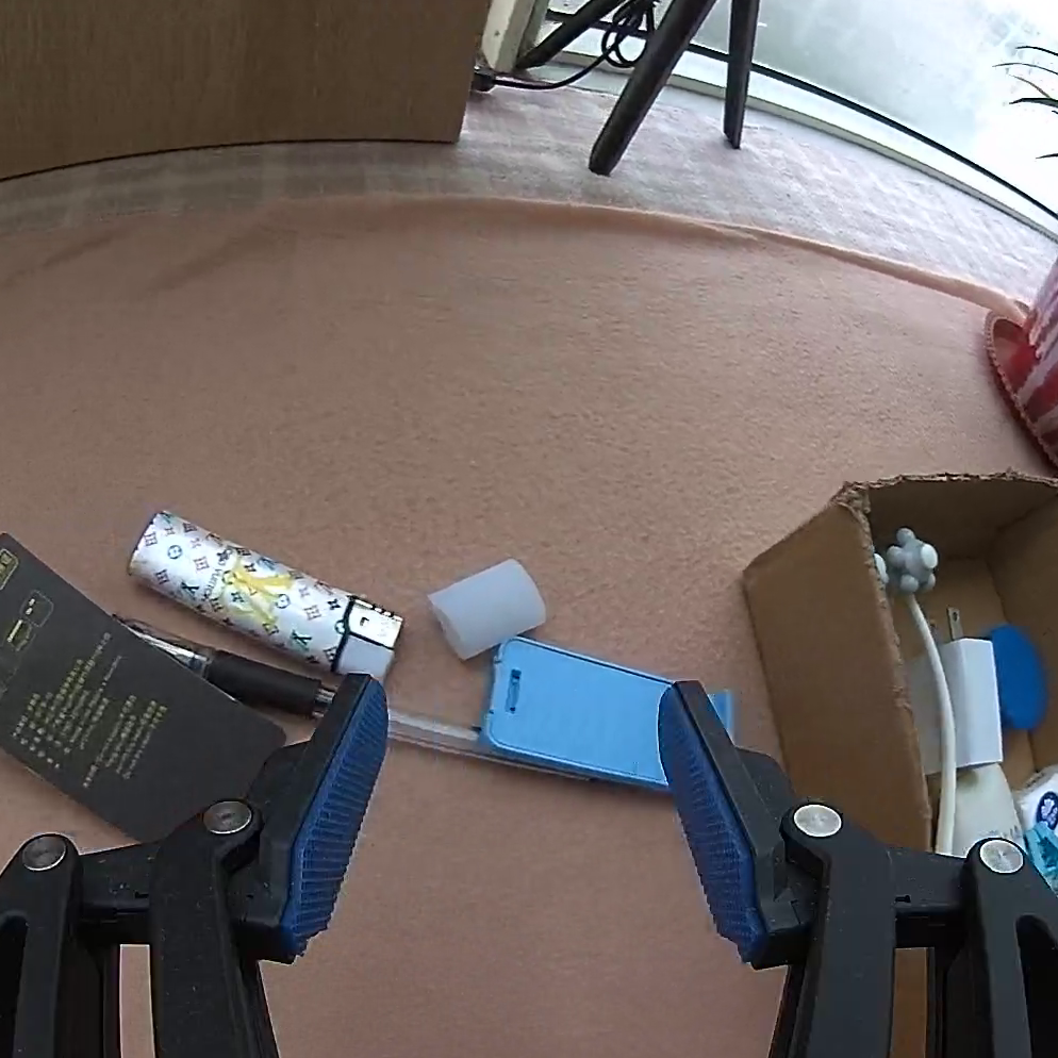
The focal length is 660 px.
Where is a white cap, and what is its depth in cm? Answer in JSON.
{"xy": [493, 606], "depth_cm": 18.8}
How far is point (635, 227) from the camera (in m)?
0.300
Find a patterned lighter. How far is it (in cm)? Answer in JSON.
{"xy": [214, 577], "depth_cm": 16.9}
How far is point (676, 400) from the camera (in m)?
0.258
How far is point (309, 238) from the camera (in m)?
0.243
